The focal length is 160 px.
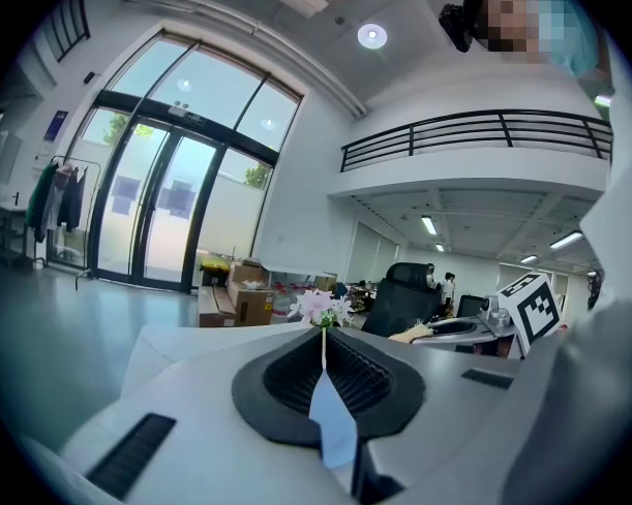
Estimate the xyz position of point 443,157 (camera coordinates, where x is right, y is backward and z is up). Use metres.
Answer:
(1.691, -1.524, 1.278)

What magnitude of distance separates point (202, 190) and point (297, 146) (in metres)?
1.841

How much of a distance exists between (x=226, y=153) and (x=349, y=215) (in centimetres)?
284.1

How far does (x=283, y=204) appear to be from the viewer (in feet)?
8.559

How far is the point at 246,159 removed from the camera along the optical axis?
235.6 centimetres

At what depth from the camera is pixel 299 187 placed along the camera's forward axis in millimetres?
2741

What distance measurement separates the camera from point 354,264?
13.434 ft

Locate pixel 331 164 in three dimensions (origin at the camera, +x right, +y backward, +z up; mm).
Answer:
(327, -3108, 1913)

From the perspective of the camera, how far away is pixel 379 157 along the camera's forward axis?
2.576 metres

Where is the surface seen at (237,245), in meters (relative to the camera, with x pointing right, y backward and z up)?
(-1.319, -2.473, 0.119)

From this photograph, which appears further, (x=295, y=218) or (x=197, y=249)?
(x=295, y=218)

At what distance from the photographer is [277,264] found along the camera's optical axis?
2.640m

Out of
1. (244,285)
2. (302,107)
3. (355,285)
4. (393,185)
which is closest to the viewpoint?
(244,285)

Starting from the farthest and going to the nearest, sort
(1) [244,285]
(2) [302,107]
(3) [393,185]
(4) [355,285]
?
(4) [355,285]
(2) [302,107]
(3) [393,185]
(1) [244,285]

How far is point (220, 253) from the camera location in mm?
2317

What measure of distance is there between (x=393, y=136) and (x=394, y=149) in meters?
0.307

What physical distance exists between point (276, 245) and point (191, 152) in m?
2.037

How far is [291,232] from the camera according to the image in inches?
108.85

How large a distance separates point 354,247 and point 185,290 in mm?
3662

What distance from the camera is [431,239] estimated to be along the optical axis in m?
4.527

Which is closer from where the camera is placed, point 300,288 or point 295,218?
point 300,288

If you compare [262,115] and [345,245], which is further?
[345,245]

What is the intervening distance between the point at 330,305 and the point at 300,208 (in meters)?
2.549
